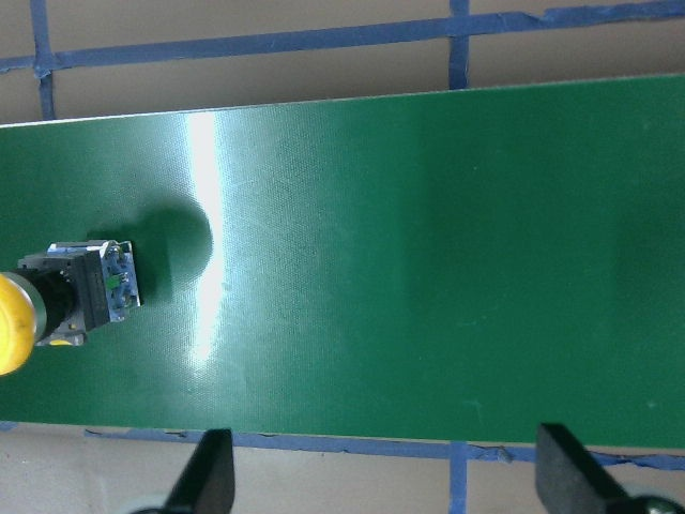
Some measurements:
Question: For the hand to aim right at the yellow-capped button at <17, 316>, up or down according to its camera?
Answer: Up.

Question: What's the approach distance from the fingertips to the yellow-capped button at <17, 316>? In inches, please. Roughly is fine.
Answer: 1 in.

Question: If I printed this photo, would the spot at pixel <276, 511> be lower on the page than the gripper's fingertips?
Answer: Yes.

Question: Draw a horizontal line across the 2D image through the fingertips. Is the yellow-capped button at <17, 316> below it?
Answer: No.

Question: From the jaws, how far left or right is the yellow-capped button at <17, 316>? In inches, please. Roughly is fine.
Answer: Left 5 in.

